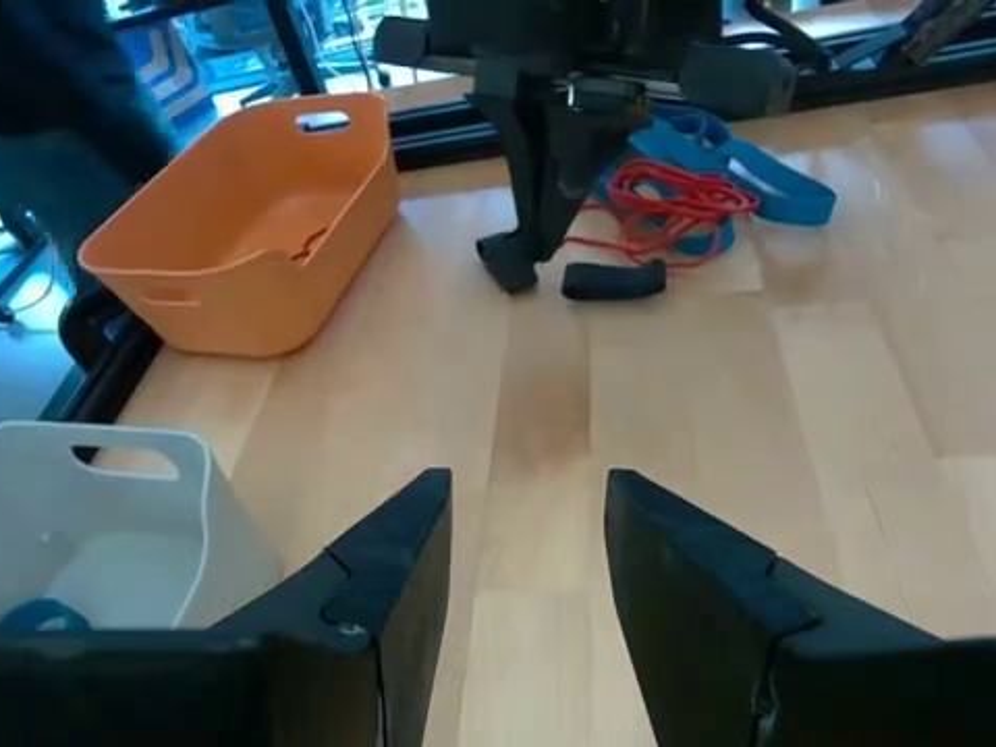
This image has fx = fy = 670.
Range to the orange basket located at [308, 194], in cm? Format: JSON
Answer: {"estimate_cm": 53.2}
i wonder if the orange basket located at [308, 194] is wider than 10 centimetres
Format: JSON
Answer: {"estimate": true}
